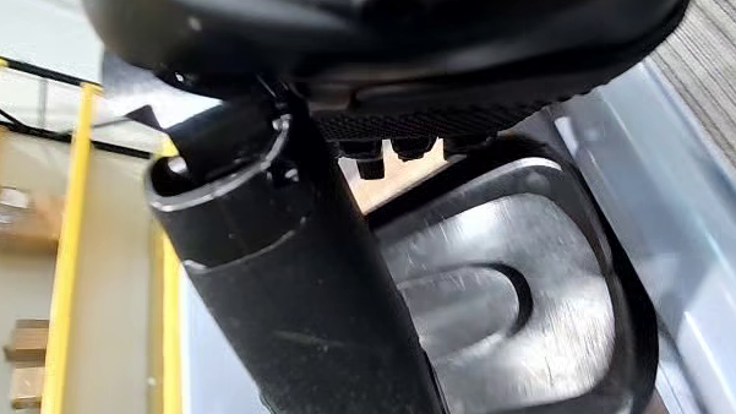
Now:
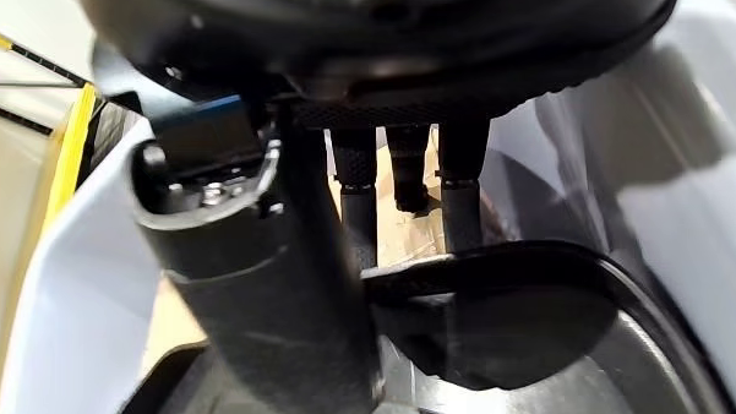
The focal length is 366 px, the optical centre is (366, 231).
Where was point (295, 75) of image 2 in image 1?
on the gripper
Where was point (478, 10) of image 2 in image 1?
on the gripper
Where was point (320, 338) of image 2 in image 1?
on the gripper
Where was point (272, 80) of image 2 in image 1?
on the gripper
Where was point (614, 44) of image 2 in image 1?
on the gripper
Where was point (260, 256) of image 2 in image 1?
on the gripper
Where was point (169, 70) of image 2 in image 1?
on the gripper
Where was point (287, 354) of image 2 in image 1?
on the gripper
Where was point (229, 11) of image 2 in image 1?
on the gripper
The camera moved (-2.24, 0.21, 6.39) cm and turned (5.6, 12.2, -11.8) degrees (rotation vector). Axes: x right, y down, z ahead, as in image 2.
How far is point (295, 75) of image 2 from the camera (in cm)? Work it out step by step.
In image 1: it moves with the camera, so can't triangulate
Depth ≈ 5.1 cm
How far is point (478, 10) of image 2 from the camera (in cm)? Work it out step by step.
In image 1: it moves with the camera, so can't triangulate
Depth ≈ 4.4 cm
